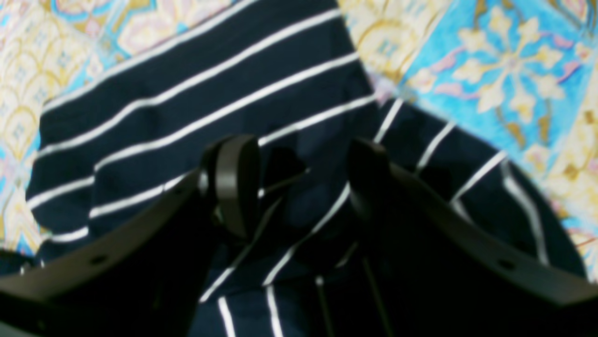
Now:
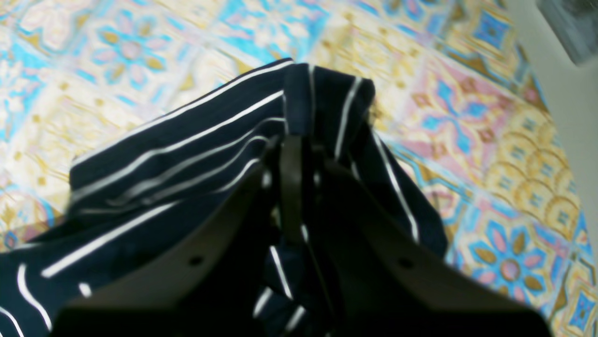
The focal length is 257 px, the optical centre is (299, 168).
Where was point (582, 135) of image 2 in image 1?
out of view
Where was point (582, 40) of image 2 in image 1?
out of view
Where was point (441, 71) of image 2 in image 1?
out of view
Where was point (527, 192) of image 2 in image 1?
out of view
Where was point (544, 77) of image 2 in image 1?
out of view
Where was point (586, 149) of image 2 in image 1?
out of view
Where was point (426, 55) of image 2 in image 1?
out of view
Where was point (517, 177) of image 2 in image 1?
out of view
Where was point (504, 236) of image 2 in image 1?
out of view
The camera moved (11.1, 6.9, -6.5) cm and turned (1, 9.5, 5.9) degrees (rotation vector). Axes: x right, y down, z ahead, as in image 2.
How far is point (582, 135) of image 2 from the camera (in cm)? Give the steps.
Same point in image 1: out of view, so can't triangulate
Depth by eye ≈ 22.0 cm
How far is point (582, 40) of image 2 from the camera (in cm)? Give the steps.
Same point in image 1: out of view, so can't triangulate
Depth by eye ≈ 23.2 cm
